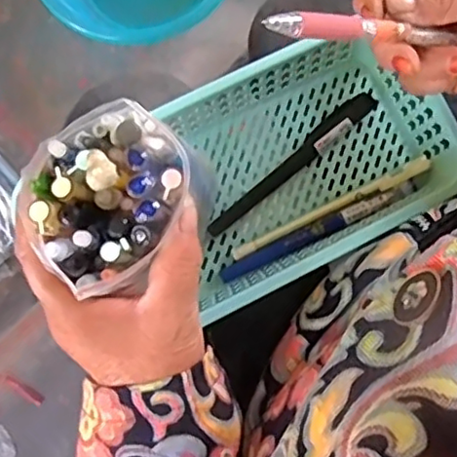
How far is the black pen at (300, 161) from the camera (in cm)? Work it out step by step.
Edges: (208, 234), (370, 95)
True size across the view ≈ 14.3 cm
Size in the image = √((370 - 208)² + (234 - 95)²) = 213 px
Focal length ≈ 620 px
Distance = focal length · true size / size in the image = 620 · 14.3 / 213 = 41.6 cm
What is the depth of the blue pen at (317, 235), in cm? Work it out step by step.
Edges: (220, 278), (414, 184)
True size across the view ≈ 14.1 cm
Size in the image = √((414 - 220)² + (278 - 184)²) = 216 px
Distance = focal length · true size / size in the image = 620 · 14.1 / 216 = 40.5 cm
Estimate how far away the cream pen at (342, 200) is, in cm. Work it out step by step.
Edges: (233, 258), (431, 161)
True size across the view ≈ 14.5 cm
Size in the image = √((431 - 233)² + (258 - 161)²) = 220 px
Distance = focal length · true size / size in the image = 620 · 14.5 / 220 = 40.9 cm
